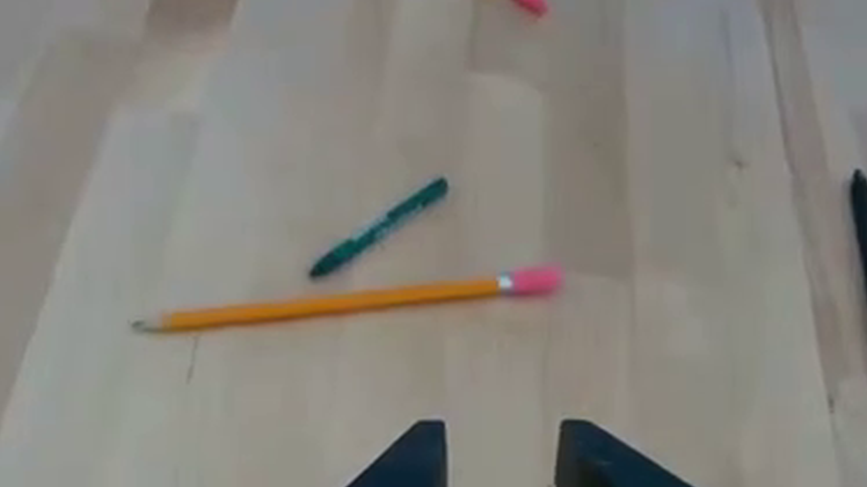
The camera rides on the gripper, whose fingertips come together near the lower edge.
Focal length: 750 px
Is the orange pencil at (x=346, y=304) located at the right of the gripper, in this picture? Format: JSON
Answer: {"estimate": false}
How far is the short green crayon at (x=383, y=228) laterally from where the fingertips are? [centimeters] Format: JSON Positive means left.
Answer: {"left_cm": 4}
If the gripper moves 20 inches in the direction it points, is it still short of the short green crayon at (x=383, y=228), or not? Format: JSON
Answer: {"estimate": false}
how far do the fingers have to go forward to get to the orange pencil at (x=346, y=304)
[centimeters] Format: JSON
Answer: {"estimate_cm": 25}
